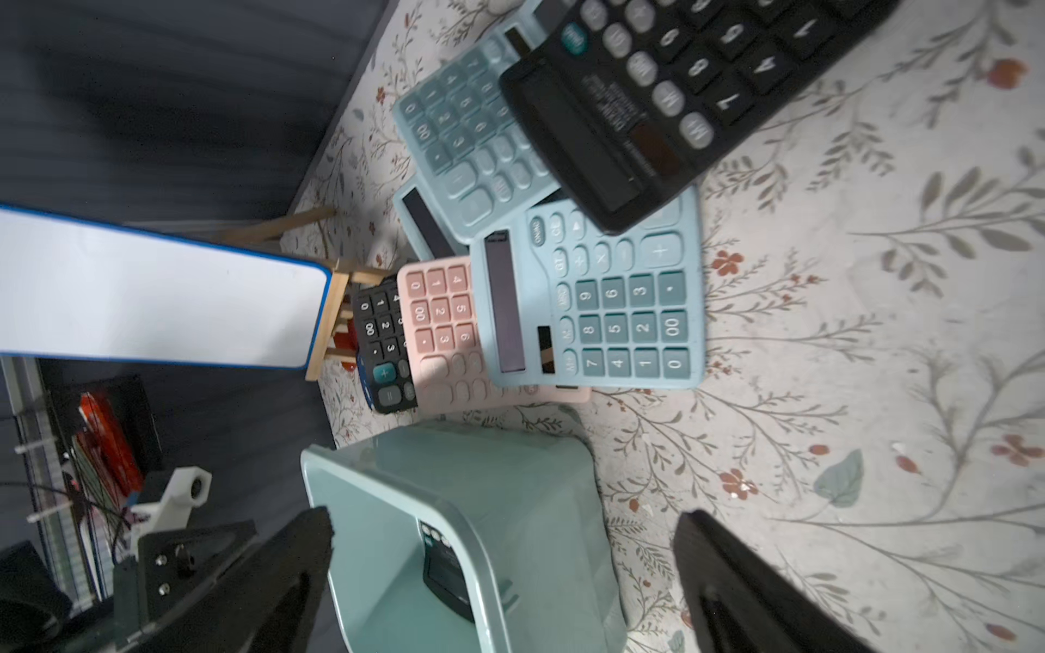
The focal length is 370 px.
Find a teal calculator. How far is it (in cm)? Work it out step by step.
Location: (589, 302)
Edge pixels: (474, 304), (703, 286)
Size in pixels = sqrt((703 - 474)**2 + (304 - 286)**2) = 230 px
Actual size ~ 14.9 cm
Distance = focal length * actual size / size in pixels = 370 * 14.9 / 230 = 24.0 cm
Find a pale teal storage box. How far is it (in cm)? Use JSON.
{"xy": [502, 488], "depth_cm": 23.3}
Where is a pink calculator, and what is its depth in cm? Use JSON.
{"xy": [441, 332], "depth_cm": 29.5}
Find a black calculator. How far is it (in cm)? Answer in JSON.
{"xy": [382, 361], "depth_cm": 36.4}
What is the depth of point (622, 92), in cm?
19.6
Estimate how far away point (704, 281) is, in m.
0.219
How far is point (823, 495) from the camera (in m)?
0.200
